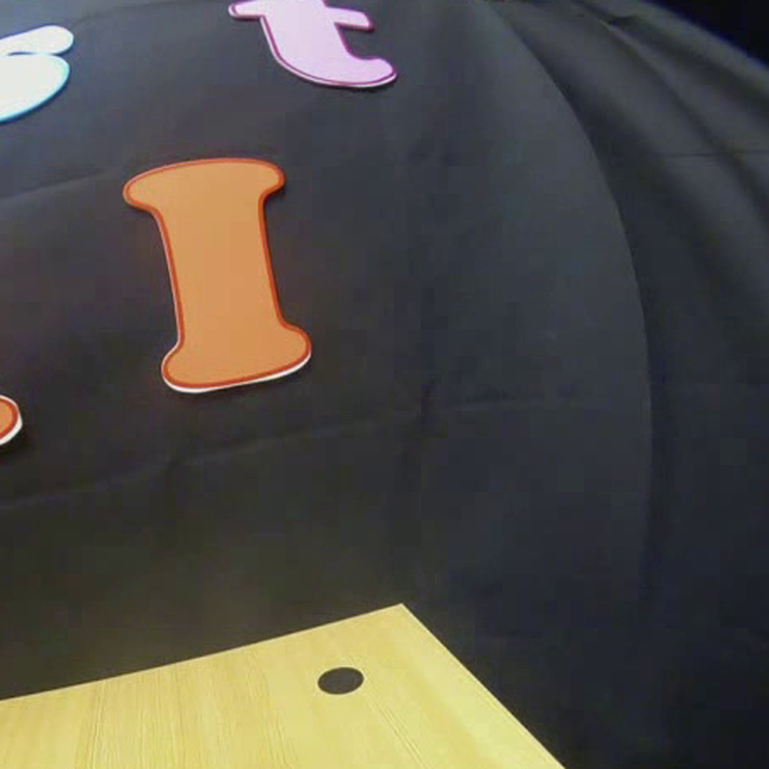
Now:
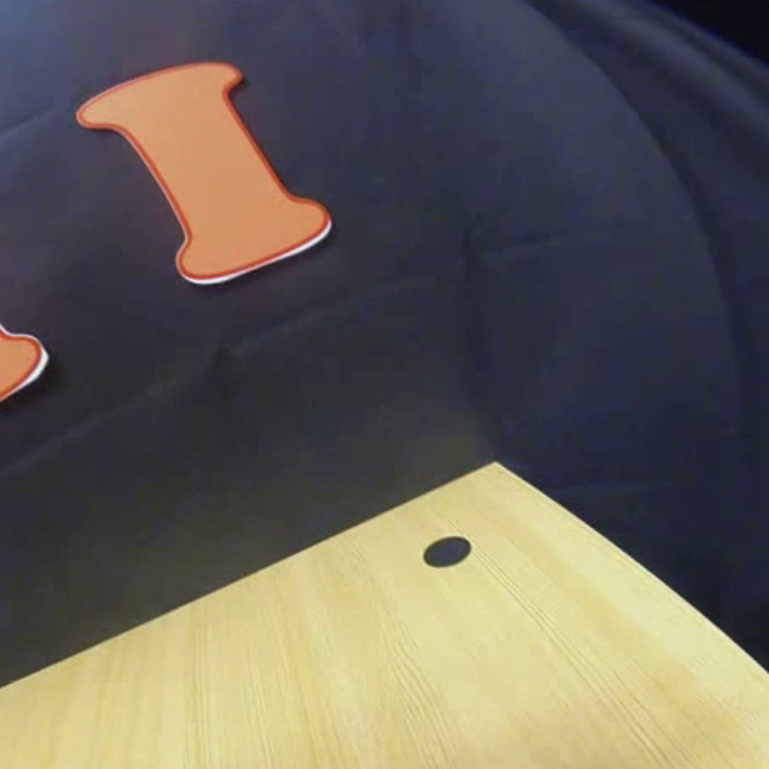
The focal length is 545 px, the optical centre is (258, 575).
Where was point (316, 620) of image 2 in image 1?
[207, 719]
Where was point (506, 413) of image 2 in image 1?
[421, 560]
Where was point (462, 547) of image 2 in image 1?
[355, 678]
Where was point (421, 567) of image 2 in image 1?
[314, 691]
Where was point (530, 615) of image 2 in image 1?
[405, 743]
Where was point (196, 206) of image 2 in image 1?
[195, 311]
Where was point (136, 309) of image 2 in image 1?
[113, 400]
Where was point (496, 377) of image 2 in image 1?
[421, 521]
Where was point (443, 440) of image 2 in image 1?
[358, 576]
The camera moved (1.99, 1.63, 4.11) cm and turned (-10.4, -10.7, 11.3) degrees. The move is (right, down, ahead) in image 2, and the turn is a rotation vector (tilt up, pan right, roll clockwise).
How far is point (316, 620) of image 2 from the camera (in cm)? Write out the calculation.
Same point in image 1: (207, 719)
Lens distortion: too large to triangulate
Estimated depth ≈ 57.2 cm
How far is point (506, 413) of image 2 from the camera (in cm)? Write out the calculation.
Same point in image 1: (421, 560)
Lens distortion: too large to triangulate
Estimated depth ≈ 59.7 cm
